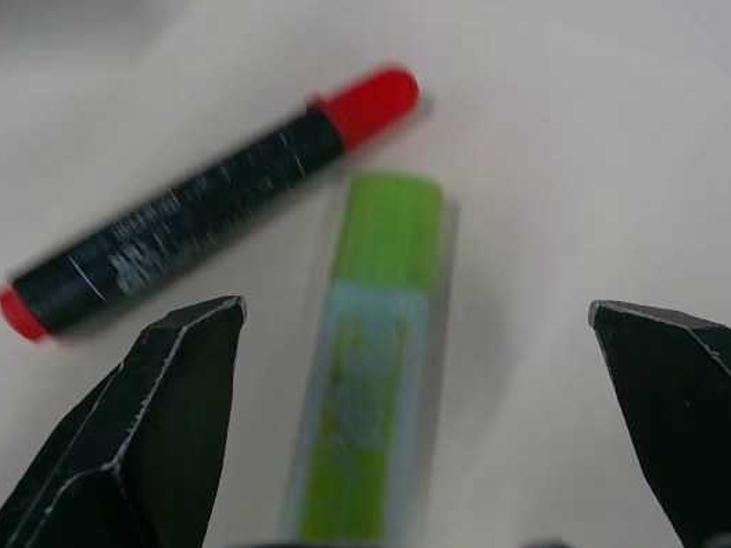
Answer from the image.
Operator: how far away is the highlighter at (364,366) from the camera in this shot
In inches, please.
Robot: 5 in.
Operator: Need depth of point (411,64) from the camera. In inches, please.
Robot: 7 in.
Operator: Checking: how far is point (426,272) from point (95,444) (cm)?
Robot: 10 cm.
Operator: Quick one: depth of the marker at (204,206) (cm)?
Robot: 15 cm.
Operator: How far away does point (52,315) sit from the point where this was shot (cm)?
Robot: 13 cm.
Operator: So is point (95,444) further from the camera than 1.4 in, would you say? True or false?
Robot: True.
